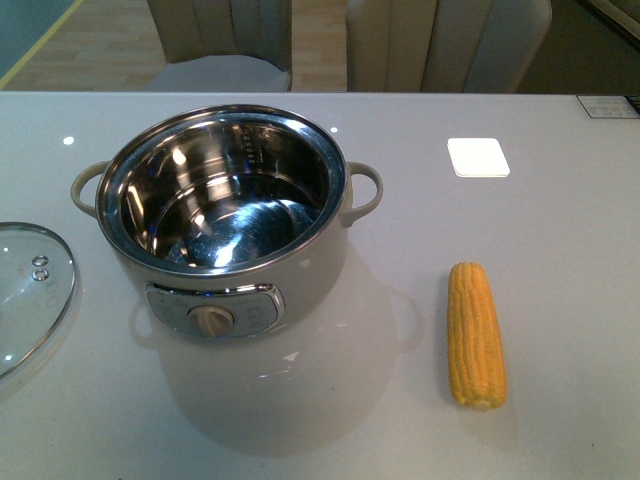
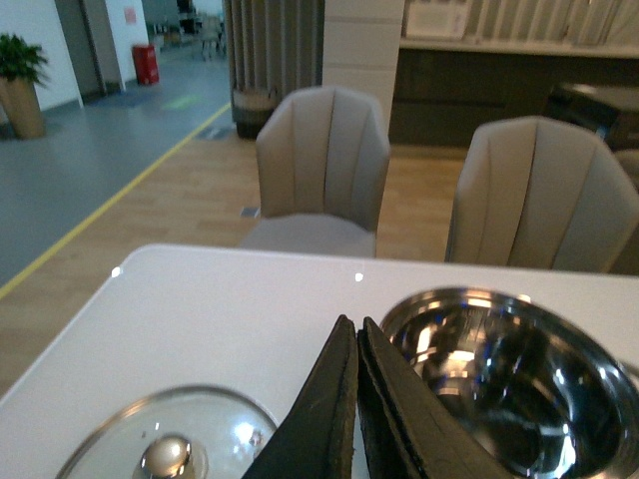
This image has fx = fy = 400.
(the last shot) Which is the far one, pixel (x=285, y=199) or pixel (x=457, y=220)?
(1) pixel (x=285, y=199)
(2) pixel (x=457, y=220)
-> (1)
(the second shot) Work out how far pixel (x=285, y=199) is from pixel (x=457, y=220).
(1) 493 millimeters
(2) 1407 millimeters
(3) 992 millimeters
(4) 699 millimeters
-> (4)
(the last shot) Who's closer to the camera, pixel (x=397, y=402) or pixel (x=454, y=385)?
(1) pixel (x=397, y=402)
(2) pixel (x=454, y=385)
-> (1)
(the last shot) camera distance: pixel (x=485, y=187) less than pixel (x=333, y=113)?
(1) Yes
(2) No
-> (1)
